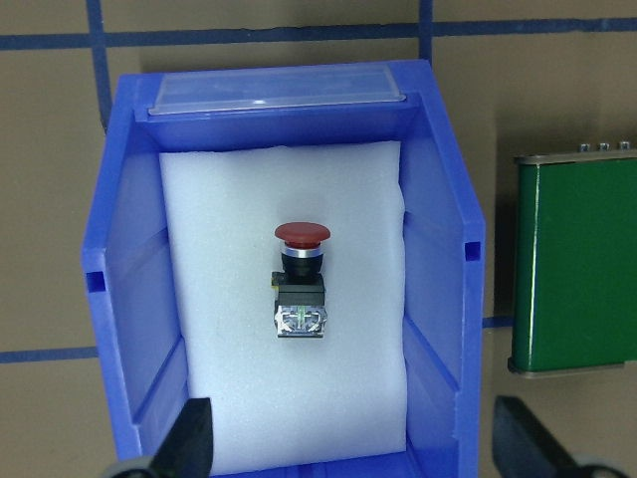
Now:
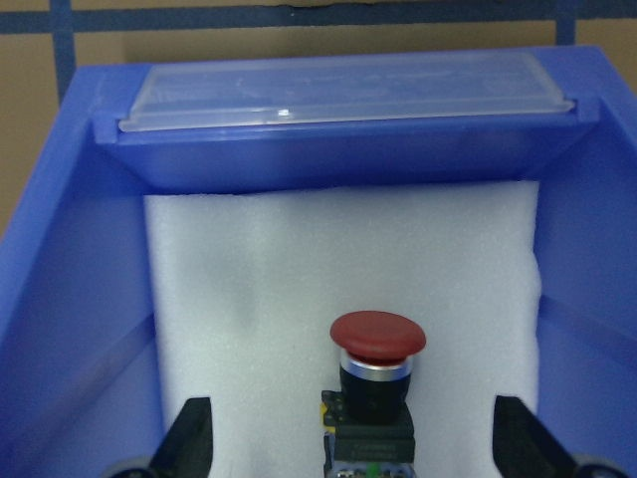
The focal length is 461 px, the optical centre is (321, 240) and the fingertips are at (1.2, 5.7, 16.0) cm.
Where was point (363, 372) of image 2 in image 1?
[294, 253]
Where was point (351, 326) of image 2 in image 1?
[287, 227]
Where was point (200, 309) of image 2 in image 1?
[196, 223]
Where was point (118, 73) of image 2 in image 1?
[146, 79]
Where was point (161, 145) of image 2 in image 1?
[172, 122]
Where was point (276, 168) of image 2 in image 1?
[240, 136]
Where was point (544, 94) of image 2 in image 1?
[390, 90]
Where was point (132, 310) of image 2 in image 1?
[156, 222]
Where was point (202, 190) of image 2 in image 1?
[195, 149]
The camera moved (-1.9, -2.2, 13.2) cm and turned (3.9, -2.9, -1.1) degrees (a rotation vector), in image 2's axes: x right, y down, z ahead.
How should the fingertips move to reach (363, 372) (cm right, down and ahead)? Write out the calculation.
Match in image 1: (294, 253)
Lens distortion: small
Corrected for the turn = (294, 253) rotated by (-3.9, 2.9, 1.1) degrees = (317, 284)
Shift in y = 284 - 372 = -88 px
Pixels from centre = 284 - 240 = 44 px
Depth = (focal length * move down - pixels from centre * move ahead) / shift = (461 * (-2.2) - 44 * 13.2) / (-88) = (-1014.2 - 580.8) / (-88) = -1595 / (-88) = 18.1 cm
Right of the camera = (x - centre x) * depth / focal length = (363 - 321) * 18.1 / 461 = 1.6 cm
Down from the camera = (y - centre y) * depth / focal length = (372 - 240) * 18.1 / 461 = 5.2 cm
Offset = (right, down, depth) - fingertips = (1.6, 5.2, 18.1) - (1.2, 5.7, 16.0) = (0.4, -0.5, 2.1) cm
Between the fingers? no
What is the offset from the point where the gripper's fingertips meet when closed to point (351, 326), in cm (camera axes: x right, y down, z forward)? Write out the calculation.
Match in image 1: (287, 227)
Lens distortion: small
Corrected for the turn = (287, 227) rotated by (-3.9, 2.9, 1.1) degrees = (310, 258)
Shift in y = 258 - 326 = -68 px
Pixels from centre = 258 - 240 = 18 px
Depth = (focal length * move down - pixels from centre * move ahead) / shift = (461 * (-2.2) - 18 * 13.2) / (-68) = (-1014.2 - 237.6) / (-68) = -1251.8 / (-68) = 18.4 cm
Right of the camera = (x - centre x) * depth / focal length = (351 - 321) * 18.4 / 461 = 1.2 cm
Down from the camera = (y - centre y) * depth / focal length = (326 - 240) * 18.4 / 461 = 3.4 cm
Offset = (right, down, depth) - fingertips = (1.2, 3.4, 18.4) - (1.2, 5.7, 16.0) = (0.0, -2.3, 2.4) cm
Between the fingers? no
